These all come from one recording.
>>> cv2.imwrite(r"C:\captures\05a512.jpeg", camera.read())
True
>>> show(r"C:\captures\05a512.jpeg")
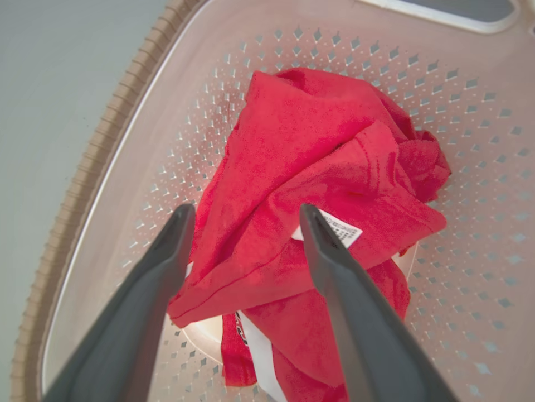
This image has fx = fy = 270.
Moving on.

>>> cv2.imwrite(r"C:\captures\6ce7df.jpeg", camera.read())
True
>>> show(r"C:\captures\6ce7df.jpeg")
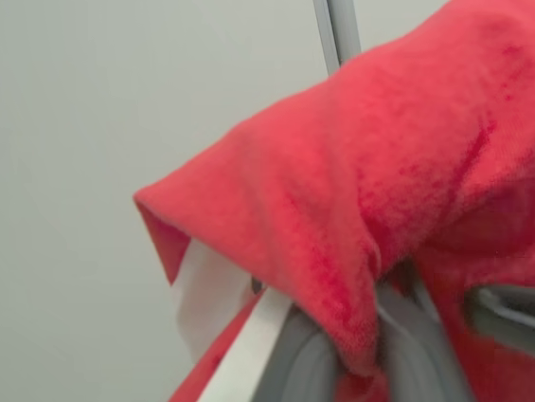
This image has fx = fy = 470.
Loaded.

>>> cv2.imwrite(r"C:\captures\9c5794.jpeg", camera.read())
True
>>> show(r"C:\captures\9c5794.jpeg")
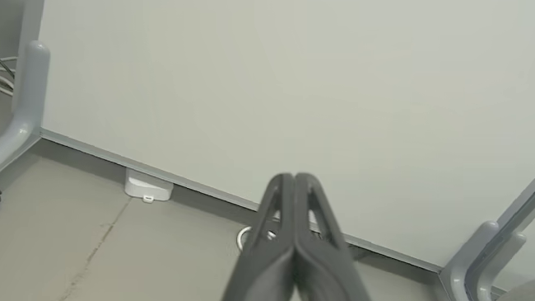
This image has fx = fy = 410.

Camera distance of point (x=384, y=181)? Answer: 803 mm.
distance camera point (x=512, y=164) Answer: 761 mm.
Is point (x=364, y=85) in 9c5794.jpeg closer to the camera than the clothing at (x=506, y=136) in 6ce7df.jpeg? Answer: No.
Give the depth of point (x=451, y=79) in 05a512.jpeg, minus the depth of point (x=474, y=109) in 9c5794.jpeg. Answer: -545 mm.
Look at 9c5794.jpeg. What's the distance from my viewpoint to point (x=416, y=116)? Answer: 727 mm.
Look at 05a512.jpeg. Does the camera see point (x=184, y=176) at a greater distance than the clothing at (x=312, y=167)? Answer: Yes.
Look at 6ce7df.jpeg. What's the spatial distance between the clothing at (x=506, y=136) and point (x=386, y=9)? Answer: 771 mm.
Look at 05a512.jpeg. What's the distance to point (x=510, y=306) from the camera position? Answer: 135 mm.
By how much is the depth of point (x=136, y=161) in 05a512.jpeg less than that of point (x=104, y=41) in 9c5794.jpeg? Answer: 543 mm.
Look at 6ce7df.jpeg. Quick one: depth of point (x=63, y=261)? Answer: 616 mm.
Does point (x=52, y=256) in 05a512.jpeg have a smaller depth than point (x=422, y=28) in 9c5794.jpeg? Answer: Yes.
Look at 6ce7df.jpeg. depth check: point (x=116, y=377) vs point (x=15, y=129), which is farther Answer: Point (x=116, y=377).
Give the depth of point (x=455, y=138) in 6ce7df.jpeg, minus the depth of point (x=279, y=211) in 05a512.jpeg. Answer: -79 mm.
